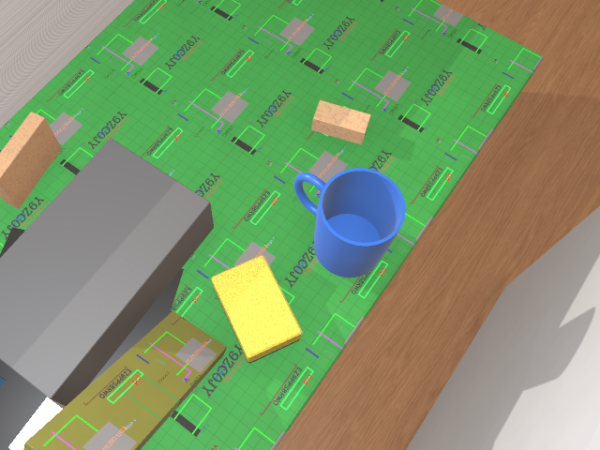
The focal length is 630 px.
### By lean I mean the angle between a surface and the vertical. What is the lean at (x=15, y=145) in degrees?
89

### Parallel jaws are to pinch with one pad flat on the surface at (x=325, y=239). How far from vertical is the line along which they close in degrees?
89

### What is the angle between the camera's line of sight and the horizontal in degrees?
66

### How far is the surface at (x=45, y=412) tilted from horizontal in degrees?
0

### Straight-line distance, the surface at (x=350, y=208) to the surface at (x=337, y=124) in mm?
112

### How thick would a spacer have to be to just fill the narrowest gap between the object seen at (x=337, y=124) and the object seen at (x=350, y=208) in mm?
97

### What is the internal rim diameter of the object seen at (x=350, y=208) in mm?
81

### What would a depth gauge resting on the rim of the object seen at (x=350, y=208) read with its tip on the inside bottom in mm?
101

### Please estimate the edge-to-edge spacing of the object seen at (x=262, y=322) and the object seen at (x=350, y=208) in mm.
59

